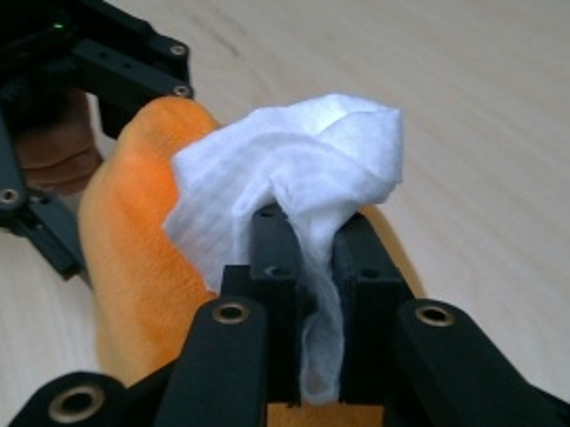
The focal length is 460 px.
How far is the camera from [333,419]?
0.088 m

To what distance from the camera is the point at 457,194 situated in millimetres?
288

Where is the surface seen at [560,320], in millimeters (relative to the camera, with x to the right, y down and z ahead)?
(136, 53, 234)

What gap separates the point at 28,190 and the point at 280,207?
0.095 m

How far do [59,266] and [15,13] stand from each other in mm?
104

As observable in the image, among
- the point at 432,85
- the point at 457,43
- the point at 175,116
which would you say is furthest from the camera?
the point at 457,43

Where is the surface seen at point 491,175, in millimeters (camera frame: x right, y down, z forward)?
(130, -24, 296)

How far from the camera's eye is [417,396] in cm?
6.6

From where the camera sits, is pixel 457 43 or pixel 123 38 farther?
pixel 457 43

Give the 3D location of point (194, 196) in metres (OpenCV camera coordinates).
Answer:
(-0.018, -0.003, 0.092)

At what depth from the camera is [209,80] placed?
14.66 inches

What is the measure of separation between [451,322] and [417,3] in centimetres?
44.2

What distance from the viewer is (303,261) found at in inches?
3.51

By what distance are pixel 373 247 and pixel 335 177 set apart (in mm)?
16

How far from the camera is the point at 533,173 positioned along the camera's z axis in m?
0.296

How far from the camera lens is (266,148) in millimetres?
94

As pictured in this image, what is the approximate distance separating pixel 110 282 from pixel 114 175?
26 millimetres

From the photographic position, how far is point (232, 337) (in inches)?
2.43

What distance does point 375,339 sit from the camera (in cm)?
7.5

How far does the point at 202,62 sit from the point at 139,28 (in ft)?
0.716

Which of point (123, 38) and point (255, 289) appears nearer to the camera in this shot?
point (255, 289)

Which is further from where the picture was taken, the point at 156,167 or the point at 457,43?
the point at 457,43

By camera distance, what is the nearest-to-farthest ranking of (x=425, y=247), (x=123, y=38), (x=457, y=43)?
(x=123, y=38) → (x=425, y=247) → (x=457, y=43)
